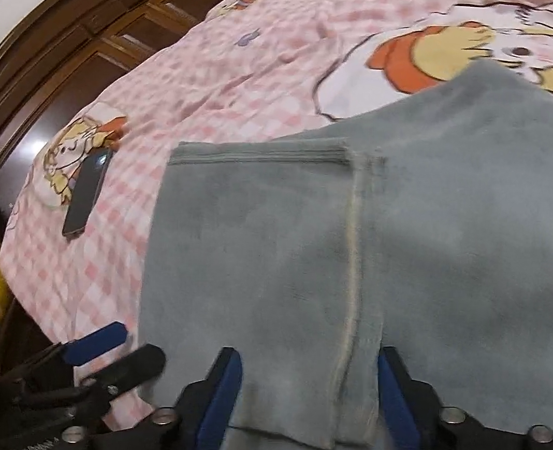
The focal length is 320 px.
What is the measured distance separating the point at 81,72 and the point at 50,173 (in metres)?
0.539

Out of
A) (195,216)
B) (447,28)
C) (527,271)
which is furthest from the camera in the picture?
(447,28)

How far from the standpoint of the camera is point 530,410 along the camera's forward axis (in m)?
0.066

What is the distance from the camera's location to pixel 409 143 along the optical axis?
142mm

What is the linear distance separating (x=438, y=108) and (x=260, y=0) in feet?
2.352

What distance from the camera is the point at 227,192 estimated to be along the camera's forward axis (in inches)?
6.70

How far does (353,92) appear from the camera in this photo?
0.750 ft

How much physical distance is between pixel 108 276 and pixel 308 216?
0.260m

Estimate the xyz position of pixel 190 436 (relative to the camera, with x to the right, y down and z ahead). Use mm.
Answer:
(-24, 53, 67)

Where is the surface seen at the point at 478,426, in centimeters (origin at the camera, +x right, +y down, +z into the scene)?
(5.1, 5.0, 5.6)

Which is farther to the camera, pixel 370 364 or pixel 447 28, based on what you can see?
pixel 447 28

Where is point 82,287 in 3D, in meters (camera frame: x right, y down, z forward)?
(-0.230, 0.064, 0.320)

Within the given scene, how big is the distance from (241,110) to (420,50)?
198 millimetres

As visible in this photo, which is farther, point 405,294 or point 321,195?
point 321,195

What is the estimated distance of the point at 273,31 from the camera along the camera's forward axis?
44.5cm

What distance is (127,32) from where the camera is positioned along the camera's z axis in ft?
3.024

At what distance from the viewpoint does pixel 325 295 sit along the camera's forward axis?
12.5cm

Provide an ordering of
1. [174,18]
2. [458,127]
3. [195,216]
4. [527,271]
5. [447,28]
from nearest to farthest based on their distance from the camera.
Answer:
[527,271], [458,127], [195,216], [447,28], [174,18]

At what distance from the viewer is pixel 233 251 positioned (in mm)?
161

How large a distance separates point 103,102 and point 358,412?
0.787 m

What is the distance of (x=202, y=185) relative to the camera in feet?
0.589

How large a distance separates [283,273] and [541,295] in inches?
4.11

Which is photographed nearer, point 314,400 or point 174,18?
point 314,400
